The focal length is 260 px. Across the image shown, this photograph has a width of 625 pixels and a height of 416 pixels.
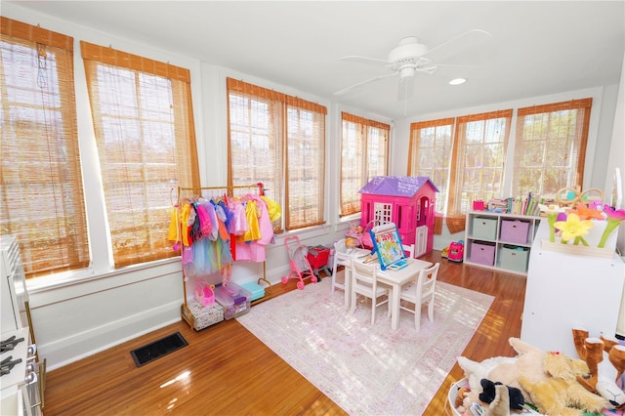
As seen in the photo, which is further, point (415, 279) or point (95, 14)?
point (415, 279)

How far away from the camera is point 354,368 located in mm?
1976

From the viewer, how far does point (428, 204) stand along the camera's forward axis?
4.53m

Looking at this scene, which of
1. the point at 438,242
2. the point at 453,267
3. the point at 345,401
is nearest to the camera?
the point at 345,401

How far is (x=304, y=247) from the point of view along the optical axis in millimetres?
3629

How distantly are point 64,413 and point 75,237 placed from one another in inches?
46.7

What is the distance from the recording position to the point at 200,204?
7.97 ft

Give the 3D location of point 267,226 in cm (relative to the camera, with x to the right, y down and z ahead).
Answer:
(-49, 20, 285)

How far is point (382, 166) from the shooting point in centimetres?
518

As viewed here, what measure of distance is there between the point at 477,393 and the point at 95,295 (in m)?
2.71

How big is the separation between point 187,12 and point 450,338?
3.30 metres

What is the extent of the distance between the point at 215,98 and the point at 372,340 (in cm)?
282

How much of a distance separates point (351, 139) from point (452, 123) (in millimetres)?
1790

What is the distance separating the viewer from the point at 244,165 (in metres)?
3.05

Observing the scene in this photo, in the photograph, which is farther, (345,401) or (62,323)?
(62,323)

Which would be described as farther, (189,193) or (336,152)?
(336,152)

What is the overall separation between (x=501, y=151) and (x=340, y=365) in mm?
4018

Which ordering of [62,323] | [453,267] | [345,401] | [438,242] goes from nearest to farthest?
[345,401], [62,323], [453,267], [438,242]

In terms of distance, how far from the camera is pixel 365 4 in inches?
67.2

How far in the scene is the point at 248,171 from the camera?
3096 millimetres

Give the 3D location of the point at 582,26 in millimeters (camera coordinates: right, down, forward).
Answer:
(1988, -1334, 1938)

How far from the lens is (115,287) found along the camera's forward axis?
7.45 ft

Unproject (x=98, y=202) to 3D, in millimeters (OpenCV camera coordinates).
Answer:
(-1764, -44, 2166)
